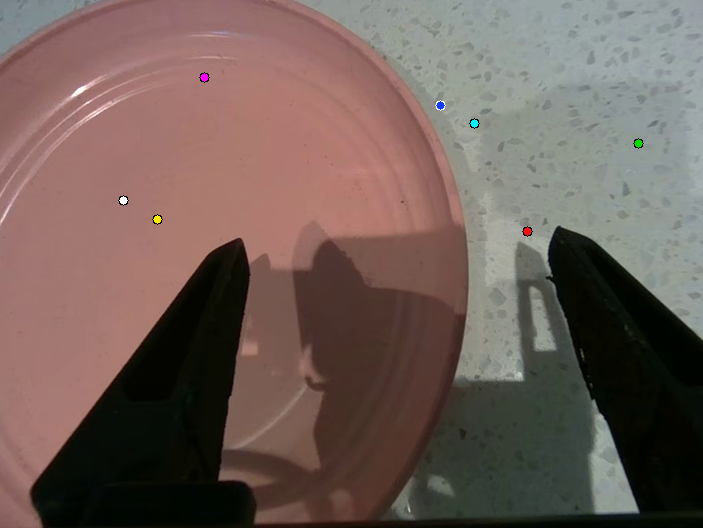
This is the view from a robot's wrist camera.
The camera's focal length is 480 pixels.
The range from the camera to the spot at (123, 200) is 18cm.
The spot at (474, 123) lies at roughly 16cm from the camera.
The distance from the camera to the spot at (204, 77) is 18cm.
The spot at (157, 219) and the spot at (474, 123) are 12cm apart.
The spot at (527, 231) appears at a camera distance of 15cm.
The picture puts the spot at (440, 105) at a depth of 17cm.
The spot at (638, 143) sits 15cm from the camera.
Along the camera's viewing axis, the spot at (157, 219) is 18cm out.
